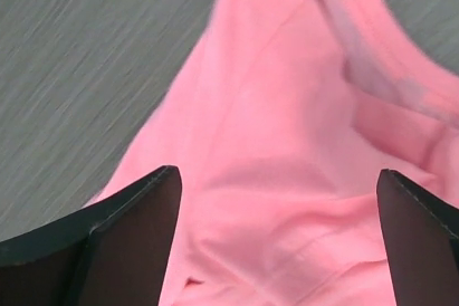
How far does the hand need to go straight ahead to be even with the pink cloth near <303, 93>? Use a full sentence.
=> Measured along the approach axis, the fingertips are short of the pink cloth near <303, 93> by 11.4 centimetres.
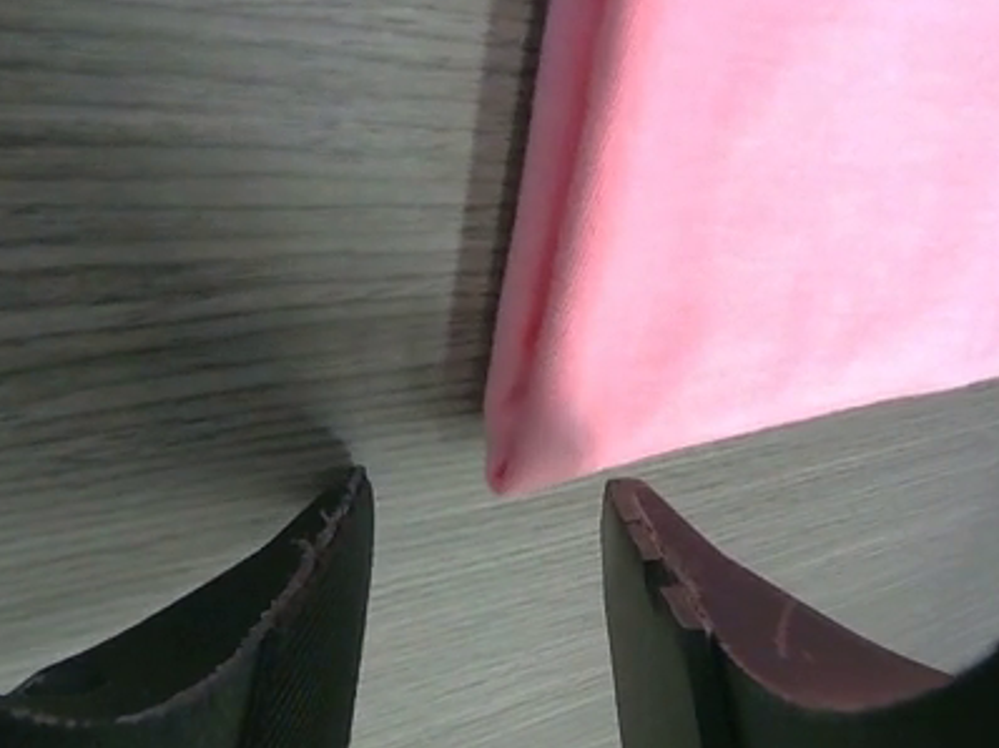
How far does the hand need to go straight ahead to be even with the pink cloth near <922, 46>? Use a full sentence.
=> Measured along the approach axis, the fingertips are short of the pink cloth near <922, 46> by 6.5 centimetres.
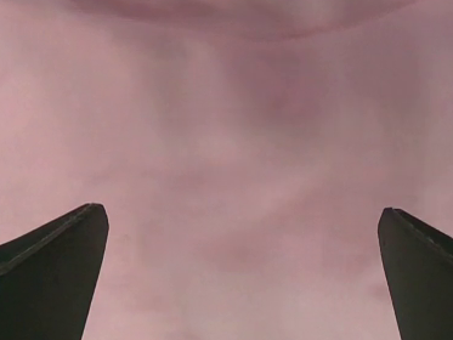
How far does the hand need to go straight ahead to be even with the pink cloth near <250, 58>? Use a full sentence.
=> Measured along the approach axis, the fingertips are short of the pink cloth near <250, 58> by 7.4 centimetres.
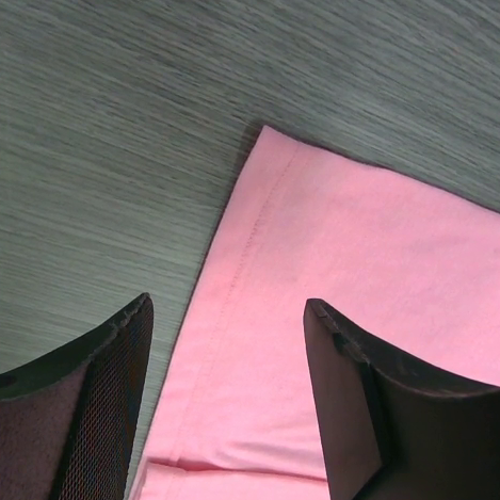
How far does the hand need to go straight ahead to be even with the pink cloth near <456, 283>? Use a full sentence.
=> Measured along the approach axis, the fingertips are short of the pink cloth near <456, 283> by 4.7 centimetres.
